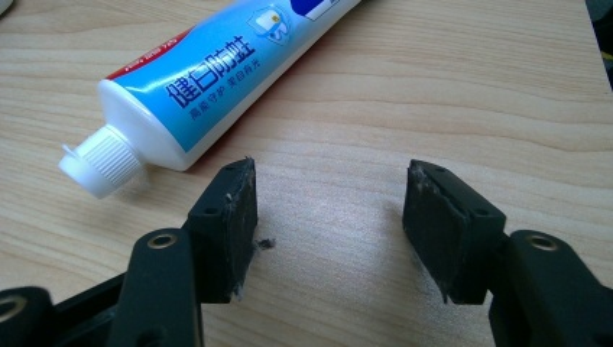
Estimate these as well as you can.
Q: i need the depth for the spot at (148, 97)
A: ~3.5 inches.
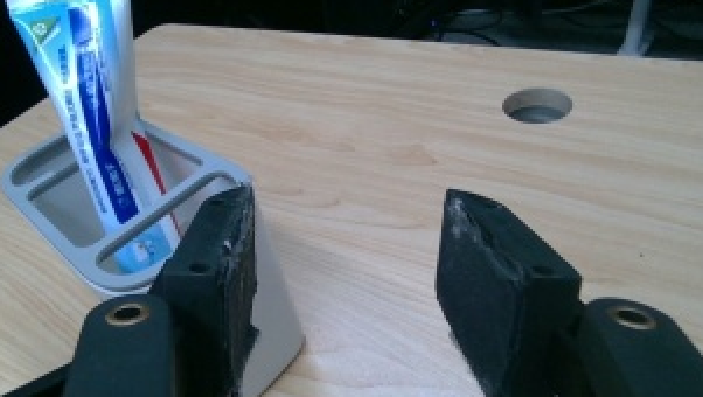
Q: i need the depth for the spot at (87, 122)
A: ~8.7 inches.
